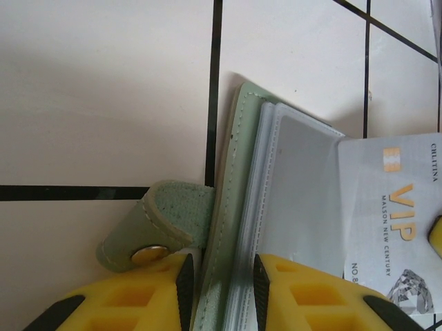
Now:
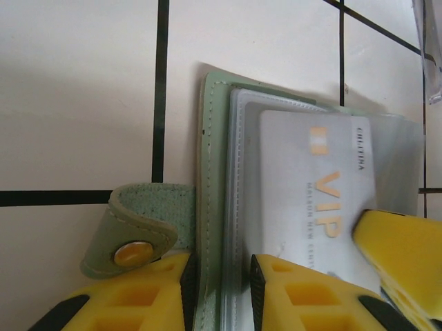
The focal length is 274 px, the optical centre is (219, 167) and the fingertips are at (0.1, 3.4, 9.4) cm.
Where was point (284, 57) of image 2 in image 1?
[316, 67]
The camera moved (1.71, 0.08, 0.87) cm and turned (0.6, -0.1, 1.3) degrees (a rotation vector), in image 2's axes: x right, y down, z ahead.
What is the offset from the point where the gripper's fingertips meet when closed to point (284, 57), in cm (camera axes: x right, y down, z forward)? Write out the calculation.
Same point in image 1: (316, 67)
Lens distortion: small
Corrected for the turn = (316, 67) rotated by (-0.6, 0.1, -1.3) degrees = (314, 68)
Disparity in x = 314 − 284 = 30 px
Pixels from centre = 314 − 219 = 95 px
Depth = (focal length × move right − pixels from centre × move ahead) / disparity = (274 × 1.71 − 95 × 0.87) / 30 = (468.54 − 82.65) / 30 = 385.89 / 30 = 12.9 cm
Right of the camera = (x − centre x) × depth / focal length = (284 − 219) × 12.9 / 274 = 3.1 cm
Down from the camera = (y − centre y) × depth / focal length = (57 − 167) × 12.9 / 274 = -5.2 cm
Offset = (right, down, depth) − fingertips = (3.1, -5.2, 12.9) − (0.1, 3.4, 9.4) = (3.0, -8.6, 3.5) cm
If I closed now, would that point be between the fingertips? no
